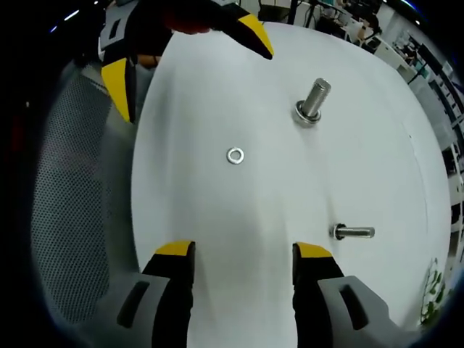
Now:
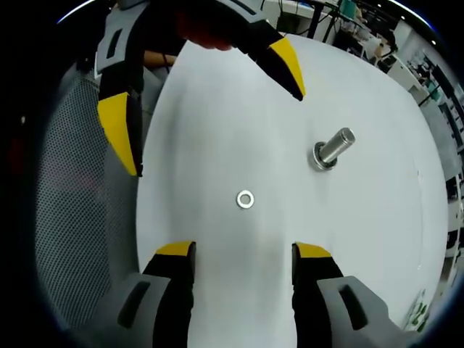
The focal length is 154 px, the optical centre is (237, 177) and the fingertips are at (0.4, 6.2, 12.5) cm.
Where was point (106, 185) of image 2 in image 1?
[103, 166]
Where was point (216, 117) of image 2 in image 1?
[202, 91]
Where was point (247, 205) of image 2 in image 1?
[237, 160]
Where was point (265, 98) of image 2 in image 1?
[245, 68]
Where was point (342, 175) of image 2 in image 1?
[328, 132]
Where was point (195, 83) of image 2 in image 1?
[182, 68]
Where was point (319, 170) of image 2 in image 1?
[304, 124]
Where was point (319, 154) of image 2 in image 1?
[302, 110]
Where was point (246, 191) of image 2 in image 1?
[235, 148]
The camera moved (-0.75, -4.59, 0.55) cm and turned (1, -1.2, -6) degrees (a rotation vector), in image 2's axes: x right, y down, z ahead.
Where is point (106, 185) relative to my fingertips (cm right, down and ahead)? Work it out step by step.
Same point in image 1: (103, 166)
Lens distortion: too large to triangulate
Estimated depth ≈ 15.0 cm
Right of the camera ≈ -17.3 cm
Down from the camera ≈ 1.1 cm
From the fingertips = (right, down, depth) - fingertips = (-17.3, 1.1, 15.0) - (0.4, 6.2, 12.5) = (-17.7, -5.1, 2.5) cm
Between the fingers? no
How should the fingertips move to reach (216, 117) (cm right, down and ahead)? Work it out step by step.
Same point in image 1: (202, 91)
Lens distortion: too large to triangulate
Estimated depth ≈ 19.4 cm
Right of the camera ≈ -2.8 cm
Down from the camera ≈ -8.1 cm
From the fingertips = (right, down, depth) - fingertips = (-2.8, -8.1, 19.4) - (0.4, 6.2, 12.5) = (-3.2, -14.3, 6.9) cm
Between the fingers? no
